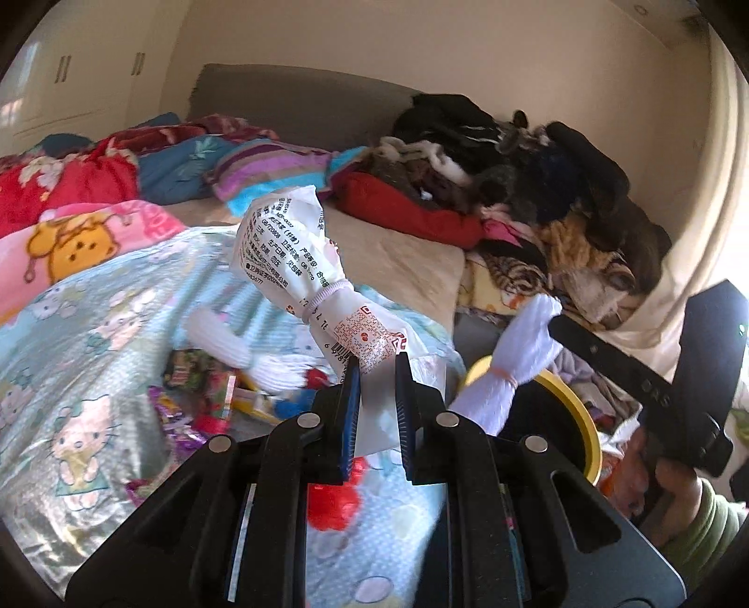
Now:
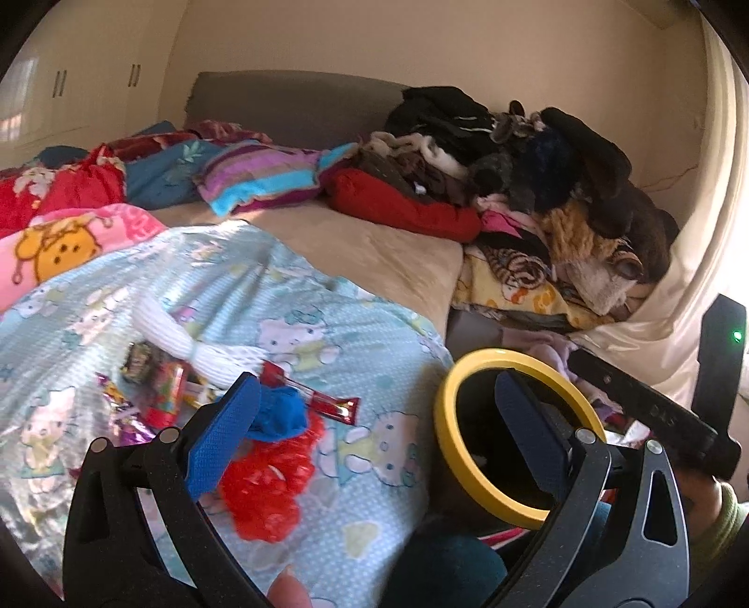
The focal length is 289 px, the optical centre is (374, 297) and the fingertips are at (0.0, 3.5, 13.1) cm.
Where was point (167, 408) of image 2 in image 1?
[222, 415]
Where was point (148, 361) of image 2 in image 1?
[195, 369]
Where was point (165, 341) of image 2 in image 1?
[218, 349]
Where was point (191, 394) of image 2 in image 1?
[245, 400]
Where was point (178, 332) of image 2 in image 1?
[233, 340]
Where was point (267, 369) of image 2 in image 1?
[312, 375]
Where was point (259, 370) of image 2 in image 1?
[304, 375]
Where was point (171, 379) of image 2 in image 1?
[225, 386]
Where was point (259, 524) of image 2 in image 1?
[335, 514]
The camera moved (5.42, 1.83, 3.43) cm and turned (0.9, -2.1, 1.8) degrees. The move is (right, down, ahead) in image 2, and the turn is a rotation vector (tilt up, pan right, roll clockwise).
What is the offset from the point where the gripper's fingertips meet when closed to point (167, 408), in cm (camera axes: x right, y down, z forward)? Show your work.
Match in image 1: (222, 415)
Lens distortion: too large to triangulate
Depth by eye ≈ 19.3 cm
Right of the camera ≈ -18.3 cm
Down from the camera ≈ 9.8 cm
Offset = (right, down, depth) − fingertips = (-18.3, 9.8, 19.3) − (0.0, 3.5, 13.1) = (-18.3, 6.3, 6.2) cm
Would closing now pinch that exact spot? no
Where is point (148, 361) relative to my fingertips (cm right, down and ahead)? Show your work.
Match in image 1: (195, 369)
Lens distortion: too large to triangulate
Depth by eye ≈ 21.0 cm
Right of the camera ≈ -21.7 cm
Down from the camera ≈ 6.2 cm
Offset = (right, down, depth) − fingertips = (-21.7, 6.2, 21.0) − (0.0, 3.5, 13.1) = (-21.7, 2.7, 7.9) cm
Would closing now pinch that exact spot? no
